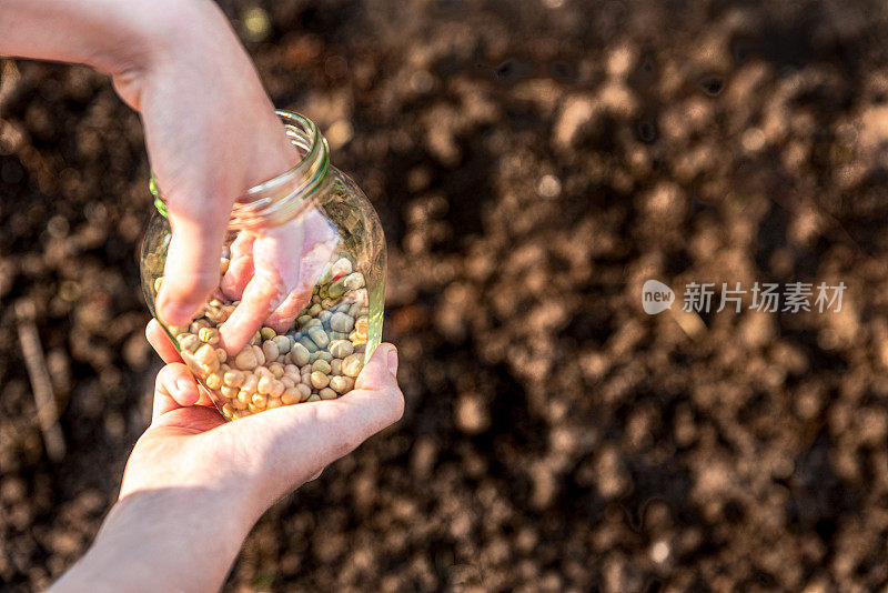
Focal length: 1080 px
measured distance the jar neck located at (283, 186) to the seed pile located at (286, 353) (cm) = 8
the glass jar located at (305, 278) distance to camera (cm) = 49
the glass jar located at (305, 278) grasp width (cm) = 11
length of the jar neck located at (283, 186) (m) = 0.08
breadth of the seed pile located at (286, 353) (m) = 0.08
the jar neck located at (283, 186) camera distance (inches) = 18
